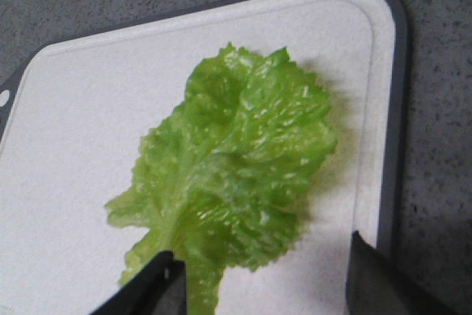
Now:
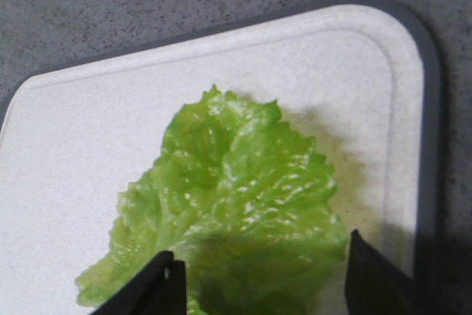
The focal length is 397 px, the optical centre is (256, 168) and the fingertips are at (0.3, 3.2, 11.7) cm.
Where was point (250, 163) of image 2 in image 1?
[263, 95]
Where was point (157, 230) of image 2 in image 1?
[178, 160]
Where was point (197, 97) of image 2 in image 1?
[215, 53]
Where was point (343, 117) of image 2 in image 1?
[334, 66]
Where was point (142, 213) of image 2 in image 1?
[163, 150]
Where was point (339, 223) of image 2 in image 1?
[330, 132]
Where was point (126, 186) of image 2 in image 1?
[146, 132]
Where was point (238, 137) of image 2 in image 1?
[253, 77]
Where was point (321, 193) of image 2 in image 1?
[318, 113]
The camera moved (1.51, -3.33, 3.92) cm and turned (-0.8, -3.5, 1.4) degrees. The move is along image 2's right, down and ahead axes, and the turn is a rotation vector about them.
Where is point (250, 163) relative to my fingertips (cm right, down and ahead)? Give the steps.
Match in image 1: (263, 95)
Lens distortion: small
With the camera's turn undone = (263, 95) rotated by (0.8, 3.5, -1.4) degrees = (285, 89)
Disparity in y = 89 - 163 = -74 px
Pixels from centre = 89 - 168 = -79 px
Depth = (focal length * move down - pixels from centre * move ahead) / disparity = (397 * (-3.33) - (-79) * 3.92) / (-74) = (-1322.01 - (-309.68)) / (-74) = -1012.33 / (-74) = 13.7 cm
Right of the camera = (x - centre x) * depth / focal length = (250 - 256) * 13.7 / 397 = -0.2 cm
Down from the camera = (y - centre y) * depth / focal length = (163 - 168) * 13.7 / 397 = -0.2 cm
From the fingertips = (right, down, depth) - fingertips = (-0.2, -0.2, 13.7) - (0.3, 3.2, 11.7) = (-0.5, -3.4, 2.0) cm
Between the fingers? no
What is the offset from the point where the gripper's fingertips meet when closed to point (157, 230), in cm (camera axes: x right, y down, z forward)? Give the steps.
Match in image 1: (178, 160)
Lens distortion: small
With the camera's turn undone = (178, 160) rotated by (0.8, 3.5, -1.4) degrees = (203, 156)
Disparity in y = 156 - 230 = -74 px
Pixels from centre = 156 - 168 = -12 px
Depth = (focal length * move down - pixels from centre * move ahead) / disparity = (397 * (-3.33) - (-12) * 3.92) / (-74) = (-1322.01 - (-47.04)) / (-74) = -1274.97 / (-74) = 17.2 cm
Right of the camera = (x - centre x) * depth / focal length = (157 - 256) * 17.2 / 397 = -4.3 cm
Down from the camera = (y - centre y) * depth / focal length = (230 - 168) * 17.2 / 397 = 2.7 cm
From the fingertips = (right, down, depth) - fingertips = (-4.3, 2.7, 17.2) - (0.3, 3.2, 11.7) = (-4.6, -0.5, 5.5) cm
Between the fingers? no
